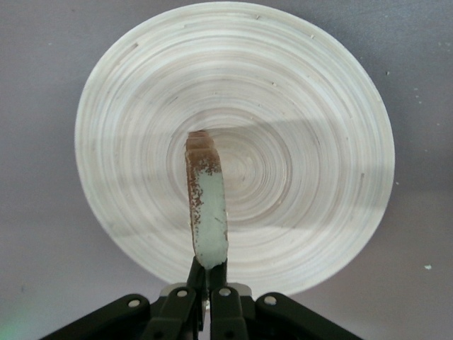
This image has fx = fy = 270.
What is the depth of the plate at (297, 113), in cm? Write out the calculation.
Physical size ≈ 29.4 cm
Opposite edges: (76, 123), (393, 170)
Size in pixels = √((393 − 76)² + (170 − 123)²) = 320 px
Depth = focal length × physical size ÷ size in pixels = 270 × 29.4 ÷ 320 = 24.8 cm
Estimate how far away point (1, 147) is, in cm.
34.8
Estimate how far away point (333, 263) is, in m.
0.281
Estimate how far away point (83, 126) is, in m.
0.268
